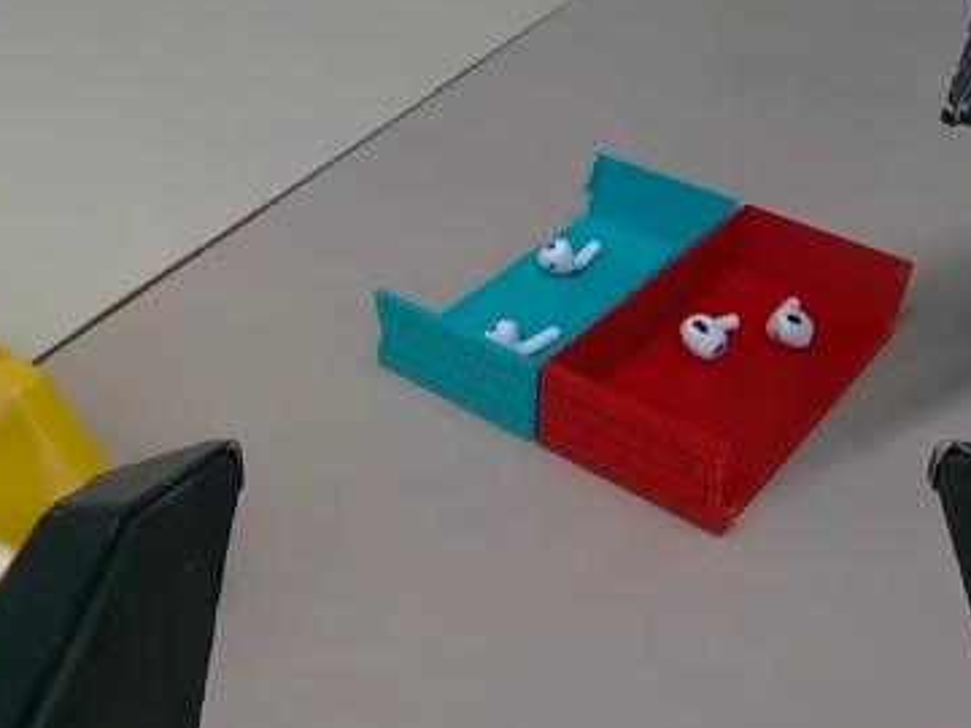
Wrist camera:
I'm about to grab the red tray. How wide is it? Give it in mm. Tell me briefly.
About 81 millimeters across.
